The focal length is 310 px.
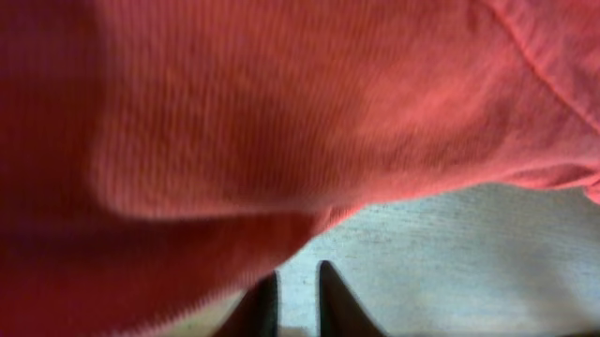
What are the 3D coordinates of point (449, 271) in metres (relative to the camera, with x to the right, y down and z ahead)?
(0.083, 0.058, 0.170)

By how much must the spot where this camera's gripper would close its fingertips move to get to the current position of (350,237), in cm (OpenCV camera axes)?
(2.2, -0.4, 3.7)

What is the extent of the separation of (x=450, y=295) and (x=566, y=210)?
85mm

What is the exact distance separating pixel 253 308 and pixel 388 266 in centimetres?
10.6

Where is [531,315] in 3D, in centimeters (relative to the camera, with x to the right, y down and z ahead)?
(18.8, 11.9, 24.6)

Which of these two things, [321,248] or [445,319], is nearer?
[321,248]

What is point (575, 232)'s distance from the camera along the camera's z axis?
16.0 cm

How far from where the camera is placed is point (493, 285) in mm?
192

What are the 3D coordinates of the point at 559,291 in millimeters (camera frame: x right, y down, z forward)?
(187, 89, 219)

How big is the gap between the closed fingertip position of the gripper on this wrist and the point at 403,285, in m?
0.104

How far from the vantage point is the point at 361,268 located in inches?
5.98

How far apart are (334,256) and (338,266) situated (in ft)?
0.035

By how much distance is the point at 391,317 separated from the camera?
0.672ft

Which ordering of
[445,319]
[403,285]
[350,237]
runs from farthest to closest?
[445,319]
[403,285]
[350,237]

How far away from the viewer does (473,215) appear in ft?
0.442

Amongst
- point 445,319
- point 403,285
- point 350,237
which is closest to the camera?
point 350,237

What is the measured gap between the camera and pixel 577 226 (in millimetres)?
154

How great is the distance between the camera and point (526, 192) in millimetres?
128

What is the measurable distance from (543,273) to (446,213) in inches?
4.70

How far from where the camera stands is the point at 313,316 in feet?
0.605

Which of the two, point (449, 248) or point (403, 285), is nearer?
point (449, 248)

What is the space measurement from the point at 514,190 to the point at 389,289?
86 mm

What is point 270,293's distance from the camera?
73 millimetres

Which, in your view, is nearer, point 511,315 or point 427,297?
point 427,297

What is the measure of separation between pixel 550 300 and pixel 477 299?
7.3 cm
